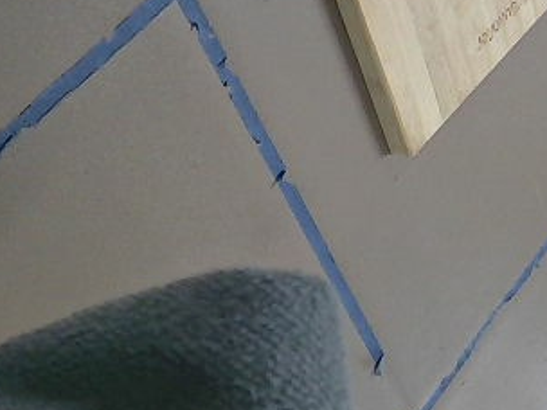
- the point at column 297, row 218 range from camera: 49.3cm.
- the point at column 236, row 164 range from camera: 44.9cm.
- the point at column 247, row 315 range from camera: 14.6cm.
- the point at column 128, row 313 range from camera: 15.6cm.
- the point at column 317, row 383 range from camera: 14.6cm.
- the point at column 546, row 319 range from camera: 74.3cm.
